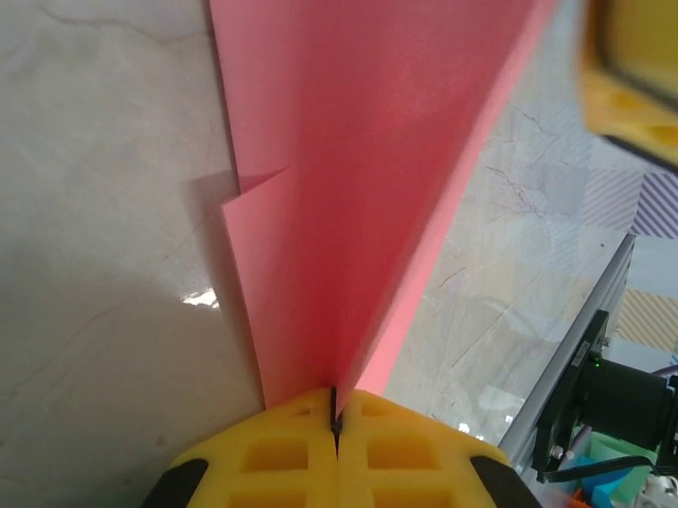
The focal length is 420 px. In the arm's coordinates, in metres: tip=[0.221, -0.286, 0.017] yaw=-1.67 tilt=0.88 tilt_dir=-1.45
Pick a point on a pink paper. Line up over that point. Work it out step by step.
Pink paper: pixel (350, 212)
Where the gripper would land: (324, 406)
Offset right in the picture ≈ 0.005 m
Offset up in the picture ≈ 0.045 m
Picture right, in the arm's axes = (cos(yaw), sin(yaw)) = (cos(-1.67), sin(-1.67)) = (-0.099, -0.995)
Picture up, in the arm's axes = (-sin(yaw), cos(yaw)) = (0.995, -0.099)
Move = offset right × picture right + offset up × picture up = 0.005 × (-0.099, -0.995) + 0.045 × (0.995, -0.099) = (0.044, -0.009) m
Target = tip + move = (0.221, -0.286) + (0.044, -0.009) = (0.265, -0.295) m
Length of the move = √(0.044² + (-0.009)²) = 0.045 m
Already lined up (within 0.02 m)? 0.045 ≥ 0.02, so no
